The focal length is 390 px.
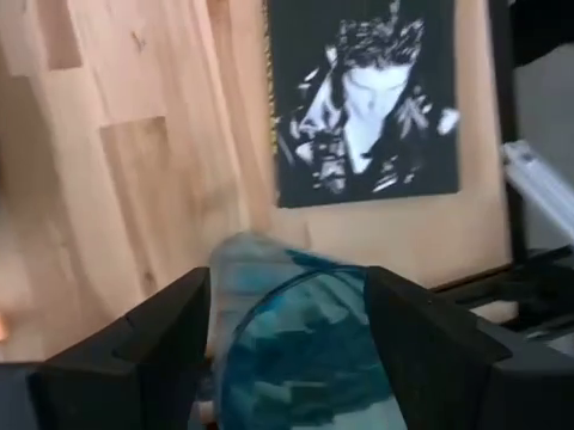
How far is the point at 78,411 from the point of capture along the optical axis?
0.038m

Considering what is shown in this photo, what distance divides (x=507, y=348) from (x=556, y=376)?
15 mm

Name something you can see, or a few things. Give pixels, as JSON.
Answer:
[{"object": "small translucent teal-blue tumbler", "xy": [297, 341]}]

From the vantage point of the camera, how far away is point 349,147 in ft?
0.946

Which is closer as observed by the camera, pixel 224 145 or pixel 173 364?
pixel 173 364

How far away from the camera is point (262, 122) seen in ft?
0.930

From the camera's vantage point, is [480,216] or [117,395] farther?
[480,216]

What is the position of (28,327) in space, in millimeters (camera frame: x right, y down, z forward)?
(-174, 76, 245)

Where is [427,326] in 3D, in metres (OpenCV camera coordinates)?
(0.027, 0.022, 0.077)

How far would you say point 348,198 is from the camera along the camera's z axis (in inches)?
11.57

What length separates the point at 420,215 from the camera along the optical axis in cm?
32.6

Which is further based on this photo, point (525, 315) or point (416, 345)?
point (525, 315)

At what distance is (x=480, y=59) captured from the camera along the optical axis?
32.7 cm

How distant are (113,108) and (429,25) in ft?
0.775

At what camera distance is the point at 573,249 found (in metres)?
0.319

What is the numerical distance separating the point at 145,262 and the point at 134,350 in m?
0.222

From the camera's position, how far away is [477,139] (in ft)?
1.095

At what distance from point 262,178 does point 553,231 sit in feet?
0.798
